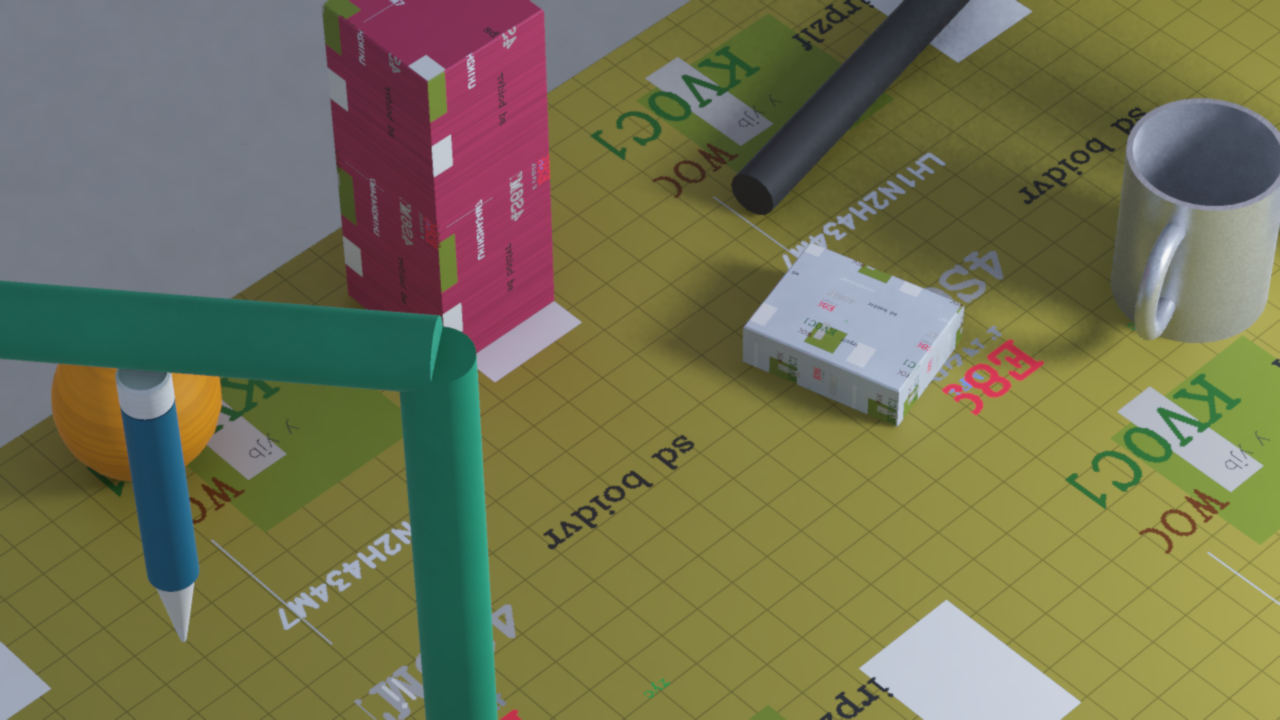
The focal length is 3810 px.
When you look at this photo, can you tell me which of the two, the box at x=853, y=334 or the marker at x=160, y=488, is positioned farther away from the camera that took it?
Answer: box
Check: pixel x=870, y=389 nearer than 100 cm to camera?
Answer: no
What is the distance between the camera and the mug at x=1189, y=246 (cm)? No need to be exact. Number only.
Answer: 177
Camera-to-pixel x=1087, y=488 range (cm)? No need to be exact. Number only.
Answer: 175
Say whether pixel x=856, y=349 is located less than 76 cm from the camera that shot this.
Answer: no
